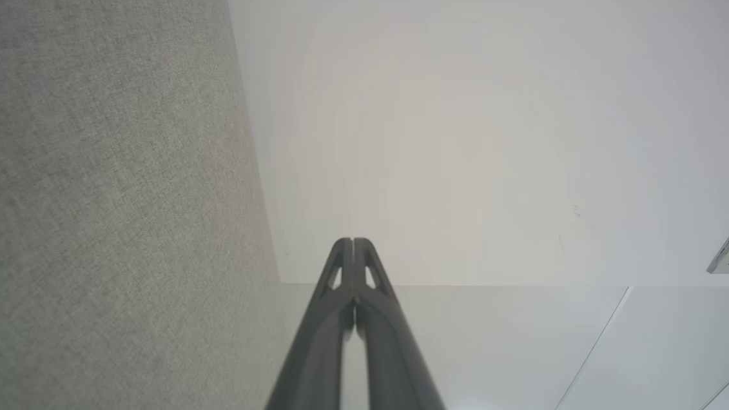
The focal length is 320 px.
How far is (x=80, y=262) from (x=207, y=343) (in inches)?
5.83

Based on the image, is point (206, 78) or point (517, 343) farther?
point (517, 343)

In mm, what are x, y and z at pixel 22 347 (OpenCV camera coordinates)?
(-137, 58, 117)

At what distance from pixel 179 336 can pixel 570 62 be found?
1.940 ft

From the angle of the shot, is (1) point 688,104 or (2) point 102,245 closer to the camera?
(2) point 102,245

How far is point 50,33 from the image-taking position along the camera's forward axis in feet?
0.398

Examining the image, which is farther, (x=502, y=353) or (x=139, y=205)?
(x=502, y=353)

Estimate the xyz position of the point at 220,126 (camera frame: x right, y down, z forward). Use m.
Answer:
(-0.131, -0.072, 0.280)

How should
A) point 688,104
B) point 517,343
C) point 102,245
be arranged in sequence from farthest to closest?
point 517,343 > point 688,104 > point 102,245

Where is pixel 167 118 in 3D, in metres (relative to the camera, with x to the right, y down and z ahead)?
(-0.131, -0.058, 0.202)

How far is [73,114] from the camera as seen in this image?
13.5 centimetres

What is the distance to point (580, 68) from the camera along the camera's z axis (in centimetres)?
46.8

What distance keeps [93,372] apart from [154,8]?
0.212 meters

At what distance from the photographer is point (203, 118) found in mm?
247

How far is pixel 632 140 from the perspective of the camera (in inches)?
20.41

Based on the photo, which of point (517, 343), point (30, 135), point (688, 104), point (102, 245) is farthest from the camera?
point (517, 343)

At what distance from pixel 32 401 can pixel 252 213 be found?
251mm

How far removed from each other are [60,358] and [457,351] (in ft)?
3.014

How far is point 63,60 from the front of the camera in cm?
12.8

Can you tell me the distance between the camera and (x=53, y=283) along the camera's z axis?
0.422ft

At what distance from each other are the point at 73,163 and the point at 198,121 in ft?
0.374

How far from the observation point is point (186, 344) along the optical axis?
0.228 metres

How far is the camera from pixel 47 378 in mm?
128
